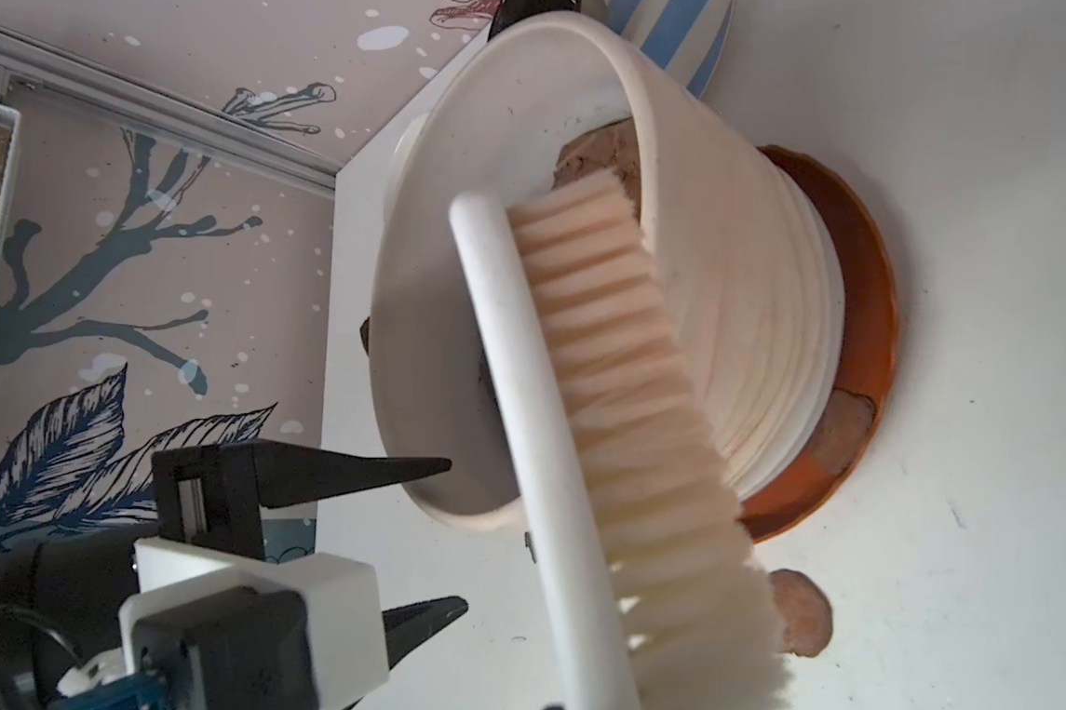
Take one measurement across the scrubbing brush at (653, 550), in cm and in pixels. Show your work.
True span: about 3.1 cm
Edge pixels: (539, 570), (746, 534)
Apparent span = sqrt((746 - 539)^2 + (570 - 534)^2) = 210 px
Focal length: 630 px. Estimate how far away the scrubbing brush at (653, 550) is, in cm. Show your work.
Depth = focal length * true span / apparent span = 630 * 3.1 / 210 = 9.3 cm
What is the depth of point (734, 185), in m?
0.241
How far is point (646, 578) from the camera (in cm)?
8.8
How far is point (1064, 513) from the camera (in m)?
0.257
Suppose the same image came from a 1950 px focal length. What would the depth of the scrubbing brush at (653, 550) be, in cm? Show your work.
Depth = focal length * true span / apparent span = 1950 * 3.1 / 210 = 28.8 cm
